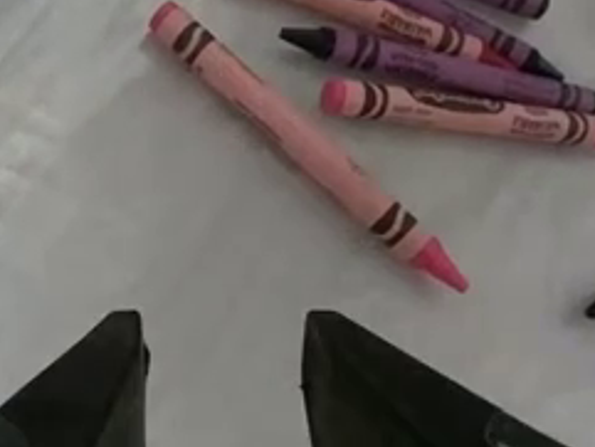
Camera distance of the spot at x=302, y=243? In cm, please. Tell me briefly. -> The z-distance from the camera to the spot at x=302, y=243 is 17.6 cm.
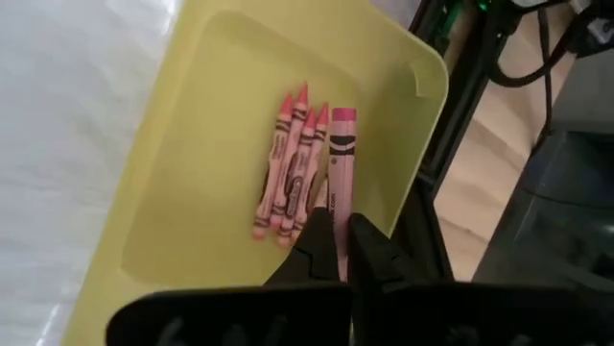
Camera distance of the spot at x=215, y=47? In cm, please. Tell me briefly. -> The z-distance from the camera to the spot at x=215, y=47 is 17.4 cm.
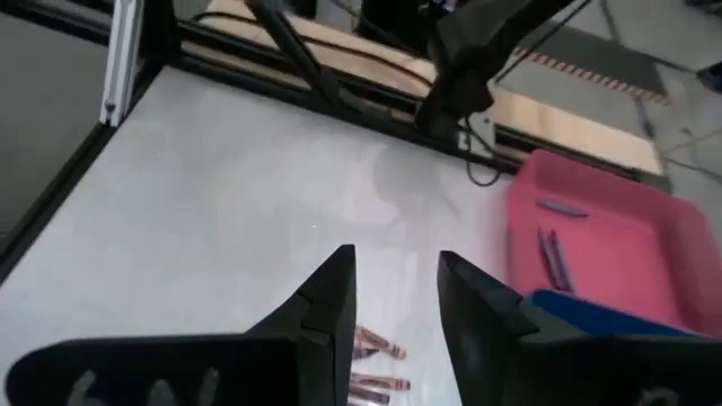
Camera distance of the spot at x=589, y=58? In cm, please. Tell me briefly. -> The z-distance from the camera to the spot at x=589, y=58 is 234.1 cm.
